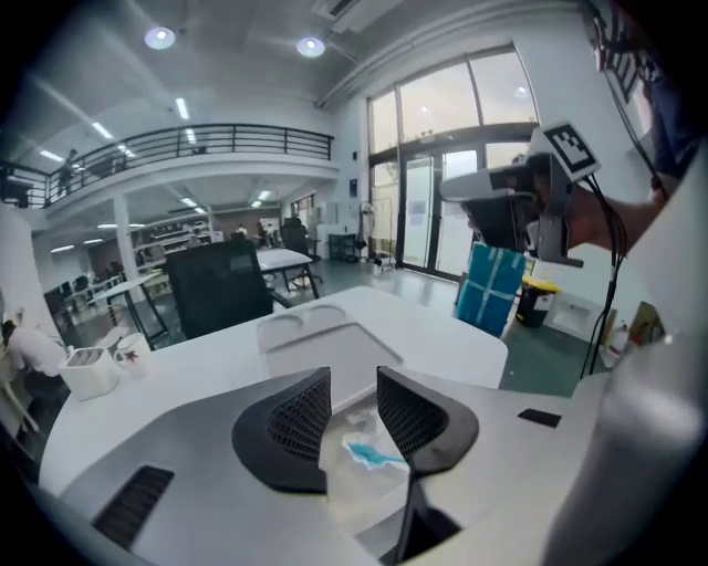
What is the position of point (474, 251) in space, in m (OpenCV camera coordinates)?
(1.146, -0.317, 1.354)

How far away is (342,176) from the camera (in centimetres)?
389.9

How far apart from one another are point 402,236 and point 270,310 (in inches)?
126.16

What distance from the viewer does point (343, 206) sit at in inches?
164.25

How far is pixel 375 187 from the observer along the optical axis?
142.14 inches

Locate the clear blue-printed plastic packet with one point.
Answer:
(371,453)

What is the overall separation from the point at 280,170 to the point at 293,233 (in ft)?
6.294

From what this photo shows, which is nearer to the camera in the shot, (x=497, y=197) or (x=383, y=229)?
(x=497, y=197)

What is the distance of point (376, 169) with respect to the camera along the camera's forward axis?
3.443m

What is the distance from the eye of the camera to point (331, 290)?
2.647 m

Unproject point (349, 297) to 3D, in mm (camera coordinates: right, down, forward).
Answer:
(-13, 49, 628)

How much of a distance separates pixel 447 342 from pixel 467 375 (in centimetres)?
10.6

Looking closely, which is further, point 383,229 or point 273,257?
point 383,229

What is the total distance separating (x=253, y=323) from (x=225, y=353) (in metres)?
0.143

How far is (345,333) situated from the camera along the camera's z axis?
29.8 cm

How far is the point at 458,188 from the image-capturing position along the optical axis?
155mm

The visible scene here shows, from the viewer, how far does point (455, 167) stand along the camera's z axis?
87.83 inches

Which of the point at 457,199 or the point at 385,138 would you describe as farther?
the point at 385,138
